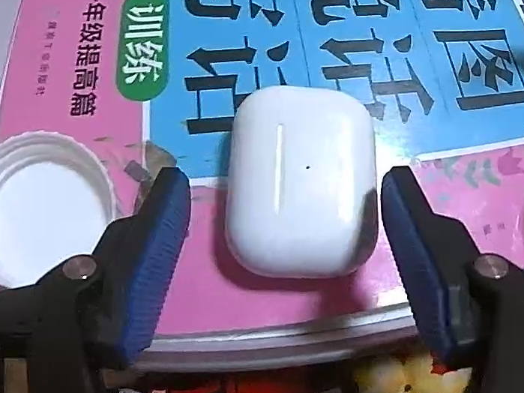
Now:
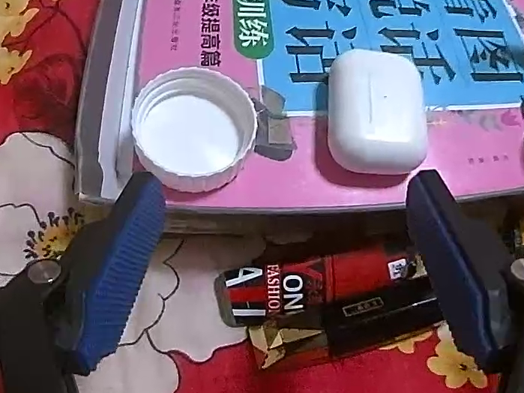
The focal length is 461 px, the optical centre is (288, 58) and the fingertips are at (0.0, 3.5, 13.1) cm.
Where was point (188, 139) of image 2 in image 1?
[40, 227]
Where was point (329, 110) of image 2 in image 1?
[231, 178]
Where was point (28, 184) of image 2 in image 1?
out of view
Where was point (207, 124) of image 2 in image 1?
[66, 205]
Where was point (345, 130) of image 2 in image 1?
[248, 210]
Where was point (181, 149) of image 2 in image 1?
[31, 242]
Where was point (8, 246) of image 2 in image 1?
out of view
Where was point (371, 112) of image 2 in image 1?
[283, 182]
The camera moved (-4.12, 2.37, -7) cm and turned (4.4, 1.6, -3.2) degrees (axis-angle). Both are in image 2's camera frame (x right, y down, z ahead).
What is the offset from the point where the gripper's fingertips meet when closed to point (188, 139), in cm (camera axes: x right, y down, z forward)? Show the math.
Same point in image 1: (40, 227)
Lens distortion: too large to triangulate
Estimated depth ≈ 18.5 cm
Right of the camera = (x - centre x) × depth / focal length = (188 - 288) × 18.5 / 461 = -4.0 cm
Down from the camera = (y - centre y) × depth / focal length = (139 - 58) × 18.5 / 461 = 3.3 cm
From the fingertips = (right, down, depth) - fingertips = (-4.0, 3.3, 18.5) - (0.0, 3.5, 13.1) = (-4.0, -0.2, 5.4) cm
Between the fingers? no
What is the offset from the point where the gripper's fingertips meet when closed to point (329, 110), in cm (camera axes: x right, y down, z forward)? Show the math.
Same point in image 1: (231, 178)
Lens distortion: small
Corrected for the turn = (231, 178) rotated by (-4.4, -1.6, 3.2) degrees = (209, 213)
Parallax in x = 209 - 329 = -120 px
Pixels from centre = 209 - 288 = -79 px
Depth = (focal length × move right - pixels from centre × move ahead) / parallax = (461 × (-4.12) - (-79) × (-7)) / (-120) = (-1899.32 - 553) / (-120) = -2452.32 / (-120) = 20.4 cm
Right of the camera = (x - centre x) × depth / focal length = (329 - 288) × 20.4 / 461 = 1.8 cm
Down from the camera = (y - centre y) × depth / focal length = (110 - 58) × 20.4 / 461 = 2.3 cm
From the fingertips = (right, down, depth) - fingertips = (1.8, 2.3, 20.4) - (0.0, 3.5, 13.1) = (1.8, -1.2, 7.3) cm
Between the fingers? no
